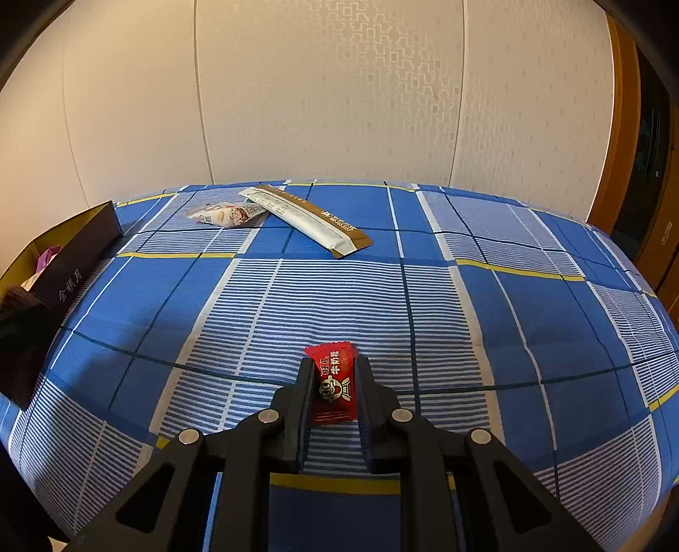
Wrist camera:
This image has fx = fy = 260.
[request] Now determine: the point at (x=189, y=422) or the point at (x=207, y=347), which is farther from the camera? Return JSON.
[reply] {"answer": "point at (x=207, y=347)"}
[request] I need to know which is nearer the camera, the point at (x=281, y=466) or the point at (x=274, y=167). Return JSON.
[reply] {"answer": "point at (x=281, y=466)"}
[request] Can you tell how far the point at (x=141, y=329) is from the camera? Answer in m. Return JSON.
[reply] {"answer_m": 0.148}
[request] How far back from the lens is the point at (x=334, y=144)? Answer in m. Return JSON.
[reply] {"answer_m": 0.339}
